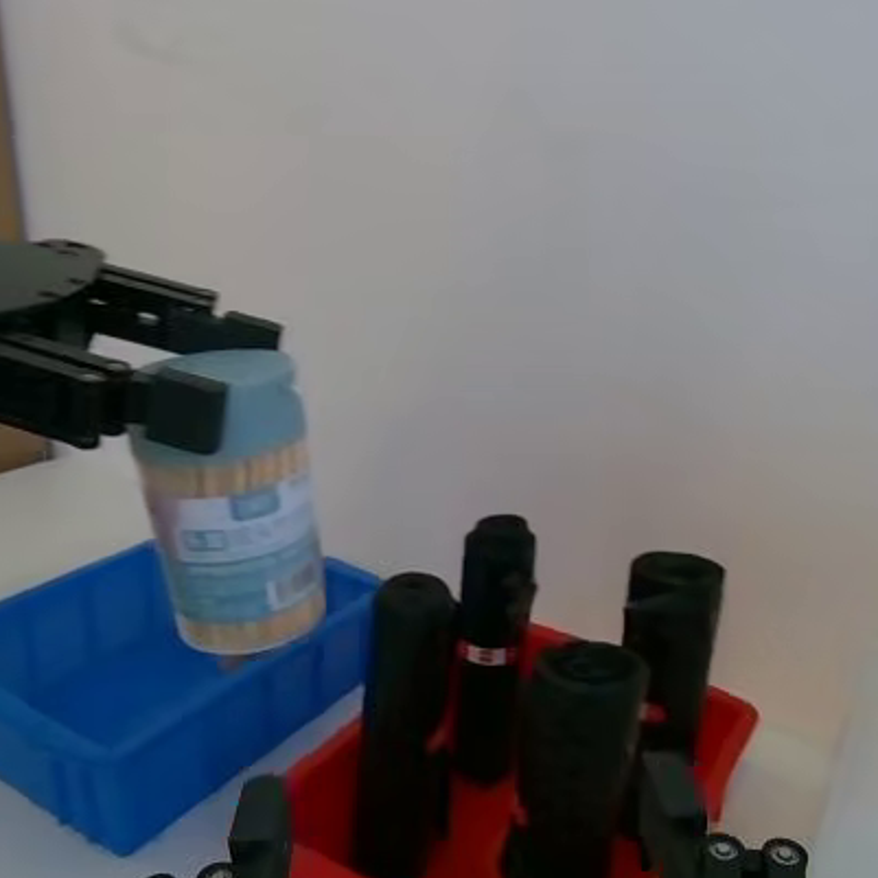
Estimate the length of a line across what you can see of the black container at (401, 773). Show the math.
Actual size ≈ 3.4 cm
Edge pixels: (363, 727), (437, 733)
Apparent size = √((437 − 363)² + (733 − 727)²) = 74 px
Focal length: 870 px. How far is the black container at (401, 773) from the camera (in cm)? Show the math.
Depth = focal length × actual size ÷ apparent size = 870 × 3.4 ÷ 74 = 40.0 cm
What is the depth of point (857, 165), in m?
0.454
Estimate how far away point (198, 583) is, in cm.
24.3
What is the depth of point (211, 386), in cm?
21.2
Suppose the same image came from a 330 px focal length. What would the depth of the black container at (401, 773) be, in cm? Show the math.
Depth = focal length × actual size ÷ apparent size = 330 × 3.4 ÷ 74 = 15.2 cm
